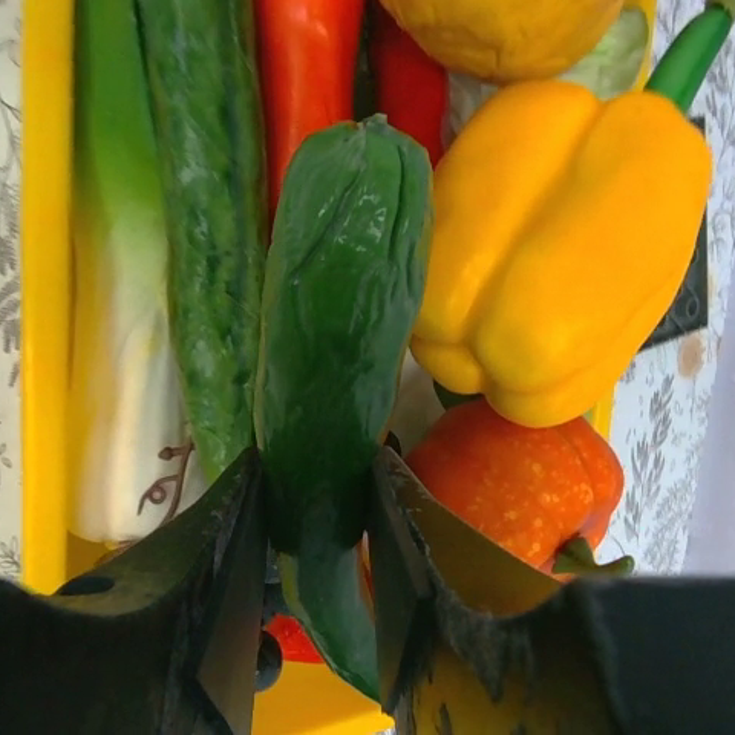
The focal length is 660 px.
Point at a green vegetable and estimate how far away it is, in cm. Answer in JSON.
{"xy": [352, 222], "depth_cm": 9.8}
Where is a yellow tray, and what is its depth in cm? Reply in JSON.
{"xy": [311, 705], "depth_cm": 25.3}
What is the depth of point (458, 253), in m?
0.16
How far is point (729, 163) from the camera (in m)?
0.43
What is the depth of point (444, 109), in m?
0.20
